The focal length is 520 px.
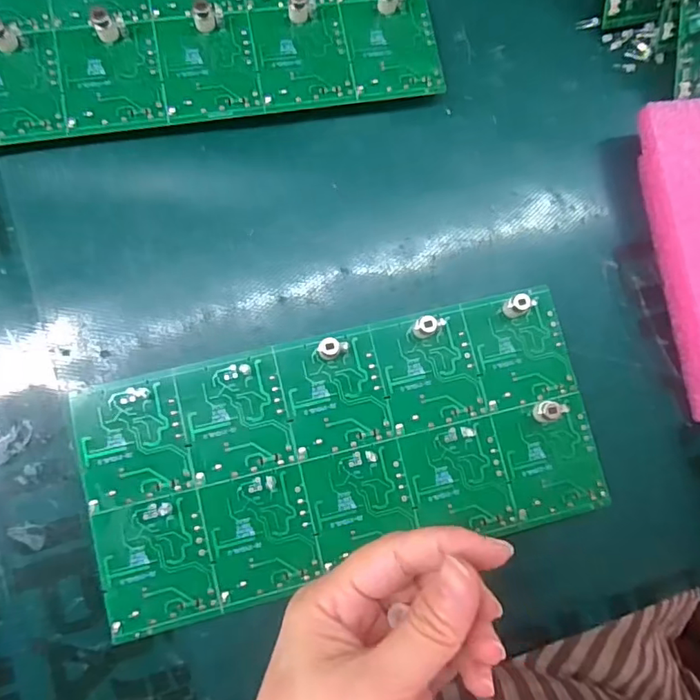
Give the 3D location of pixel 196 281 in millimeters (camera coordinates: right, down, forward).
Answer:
(-73, -32, 245)

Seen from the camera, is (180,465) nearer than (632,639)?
Yes

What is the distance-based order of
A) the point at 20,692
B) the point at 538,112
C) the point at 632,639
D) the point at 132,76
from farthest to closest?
the point at 632,639
the point at 538,112
the point at 132,76
the point at 20,692

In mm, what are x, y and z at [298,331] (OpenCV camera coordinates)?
(-25, -9, 247)

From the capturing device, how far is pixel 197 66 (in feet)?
0.820

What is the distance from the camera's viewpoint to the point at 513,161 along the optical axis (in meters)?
0.272

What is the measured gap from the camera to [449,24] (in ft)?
0.913

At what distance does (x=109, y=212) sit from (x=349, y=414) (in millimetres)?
147

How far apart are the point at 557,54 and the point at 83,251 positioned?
10.42 inches

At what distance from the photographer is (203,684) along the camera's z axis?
222 mm

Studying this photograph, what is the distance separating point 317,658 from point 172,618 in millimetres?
78

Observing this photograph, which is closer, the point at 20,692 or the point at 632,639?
the point at 20,692

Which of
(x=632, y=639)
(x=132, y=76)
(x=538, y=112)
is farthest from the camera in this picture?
(x=632, y=639)

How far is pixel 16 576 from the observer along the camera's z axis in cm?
22.0

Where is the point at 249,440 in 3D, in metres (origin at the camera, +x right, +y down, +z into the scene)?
(-0.045, 0.040, 0.230)

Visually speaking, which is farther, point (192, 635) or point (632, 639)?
point (632, 639)

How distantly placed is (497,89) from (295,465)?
0.720 feet

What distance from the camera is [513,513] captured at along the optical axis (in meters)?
0.240

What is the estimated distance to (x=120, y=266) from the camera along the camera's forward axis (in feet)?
0.789

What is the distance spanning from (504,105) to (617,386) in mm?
157

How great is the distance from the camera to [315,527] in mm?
228

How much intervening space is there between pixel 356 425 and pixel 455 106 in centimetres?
17.3

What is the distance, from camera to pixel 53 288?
237mm
